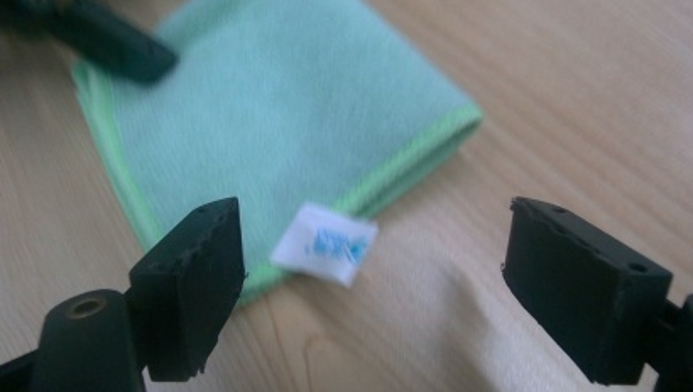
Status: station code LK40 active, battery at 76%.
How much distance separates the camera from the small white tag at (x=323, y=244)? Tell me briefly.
Approximately 0.126 meters.

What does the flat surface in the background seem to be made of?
It seems to be made of wood.

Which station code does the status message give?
LK40

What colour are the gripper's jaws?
Black

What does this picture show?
A folded blue-green cloth with a bright green edge and a small white tag lies on a wooden surface, with the dark jaws of a gripper in front of it.

